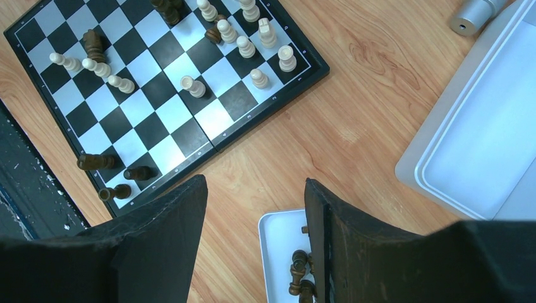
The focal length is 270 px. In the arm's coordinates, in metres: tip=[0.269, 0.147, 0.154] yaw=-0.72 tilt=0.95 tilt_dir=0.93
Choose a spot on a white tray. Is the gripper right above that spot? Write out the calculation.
White tray: at (282, 238)
Where the gripper would land: (277, 175)
Error right in the picture ≈ 0.005 m
Error up in the picture ≈ -0.066 m
Picture right, in the arm's axes = (cos(yaw), sin(yaw)) = (cos(-0.72), sin(-0.72)) = (0.752, -0.659)
Picture up, in the arm's axes = (-sin(yaw), cos(yaw)) = (0.659, 0.752)
Move = error right * picture right + error up * picture up = 0.005 * (0.752, -0.659) + (-0.066) * (0.659, 0.752) = (-0.040, -0.053) m
Target = tip + move = (0.269, 0.147) + (-0.040, -0.053) = (0.229, 0.094) m
Length of the move = sqrt((-0.040)^2 + (-0.053)^2) = 0.066 m
Lined up (within 0.02 m)? 0.066 >= 0.02, so no
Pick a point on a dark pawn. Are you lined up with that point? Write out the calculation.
Dark pawn: at (121, 192)
Where the gripper would land: (277, 175)
Error right in the picture ≈ -0.163 m
Error up in the picture ≈ -0.017 m
Picture right, in the arm's axes = (cos(yaw), sin(yaw)) = (cos(-0.72), sin(-0.72)) = (0.752, -0.659)
Picture up, in the arm's axes = (-sin(yaw), cos(yaw)) = (0.659, 0.752)
Move = error right * picture right + error up * picture up = -0.163 * (0.752, -0.659) + (-0.017) * (0.659, 0.752) = (-0.134, 0.095) m
Target = tip + move = (0.269, 0.147) + (-0.134, 0.095) = (0.135, 0.242) m
Length of the move = sqrt((-0.134)^2 + 0.095^2) = 0.164 m
Lined up (within 0.02 m)? 0.164 >= 0.02, so no
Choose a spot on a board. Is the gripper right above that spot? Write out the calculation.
Board: at (157, 127)
Where the gripper would land: (277, 175)
Error right in the picture ≈ -0.129 m
Error up in the picture ≈ 0.052 m
Picture right, in the arm's axes = (cos(yaw), sin(yaw)) = (cos(-0.72), sin(-0.72)) = (0.752, -0.659)
Picture up, in the arm's axes = (-sin(yaw), cos(yaw)) = (0.659, 0.752)
Move = error right * picture right + error up * picture up = -0.129 * (0.752, -0.659) + 0.052 * (0.659, 0.752) = (-0.063, 0.124) m
Target = tip + move = (0.269, 0.147) + (-0.063, 0.124) = (0.206, 0.271) m
Length of the move = sqrt((-0.063)^2 + 0.124^2) = 0.139 m
Lined up (within 0.02 m)? 0.139 >= 0.02, so no
